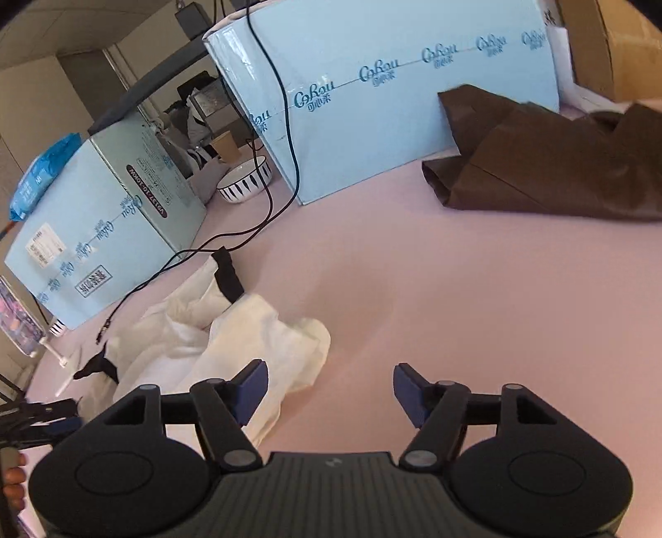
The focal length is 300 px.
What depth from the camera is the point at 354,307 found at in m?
0.268

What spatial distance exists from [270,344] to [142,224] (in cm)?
41.5

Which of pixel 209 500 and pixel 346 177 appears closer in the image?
pixel 209 500

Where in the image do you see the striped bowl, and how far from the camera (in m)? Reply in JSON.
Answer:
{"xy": [245, 181], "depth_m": 0.516}

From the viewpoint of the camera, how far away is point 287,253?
0.374 m

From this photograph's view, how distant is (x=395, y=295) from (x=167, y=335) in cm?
26.6

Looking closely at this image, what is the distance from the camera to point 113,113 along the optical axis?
1.195 feet

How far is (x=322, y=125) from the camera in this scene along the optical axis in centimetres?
36.0

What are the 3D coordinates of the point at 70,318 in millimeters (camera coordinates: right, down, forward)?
(-662, 64, 577)

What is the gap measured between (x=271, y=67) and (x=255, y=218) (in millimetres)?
247

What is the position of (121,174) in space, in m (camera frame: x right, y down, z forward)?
(-0.335, -0.190, 0.383)

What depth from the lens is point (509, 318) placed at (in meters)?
0.196

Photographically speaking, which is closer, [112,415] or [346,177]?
[112,415]

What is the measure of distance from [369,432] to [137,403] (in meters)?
0.150

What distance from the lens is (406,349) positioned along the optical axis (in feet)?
0.713

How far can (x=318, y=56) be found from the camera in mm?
294

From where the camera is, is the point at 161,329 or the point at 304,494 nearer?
the point at 304,494

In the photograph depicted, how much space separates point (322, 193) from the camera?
43.0cm

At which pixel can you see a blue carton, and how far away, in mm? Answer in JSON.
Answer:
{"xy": [393, 104], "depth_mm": 345}
